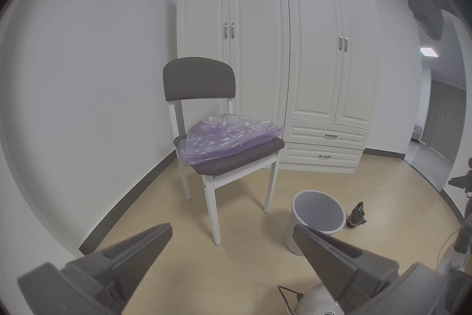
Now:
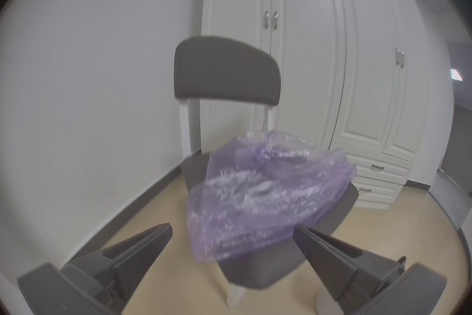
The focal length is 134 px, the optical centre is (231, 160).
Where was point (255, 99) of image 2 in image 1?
[217, 95]
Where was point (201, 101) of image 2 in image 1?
[182, 100]
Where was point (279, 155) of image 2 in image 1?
[228, 128]
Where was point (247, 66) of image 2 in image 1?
[209, 75]
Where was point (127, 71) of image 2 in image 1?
[124, 82]
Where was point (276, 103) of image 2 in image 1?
[233, 96]
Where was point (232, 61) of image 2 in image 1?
[198, 73]
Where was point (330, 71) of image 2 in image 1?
[278, 65]
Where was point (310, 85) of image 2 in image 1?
[262, 78]
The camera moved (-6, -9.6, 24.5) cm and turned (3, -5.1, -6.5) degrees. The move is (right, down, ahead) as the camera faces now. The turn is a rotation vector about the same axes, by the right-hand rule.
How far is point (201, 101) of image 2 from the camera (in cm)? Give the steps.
Match in image 1: (182, 100)
Lens distortion: too large to triangulate
Estimated depth: about 77.3 cm
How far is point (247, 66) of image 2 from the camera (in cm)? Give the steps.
Match in image 1: (209, 75)
Lens distortion: too large to triangulate
Estimated depth: about 37.7 cm
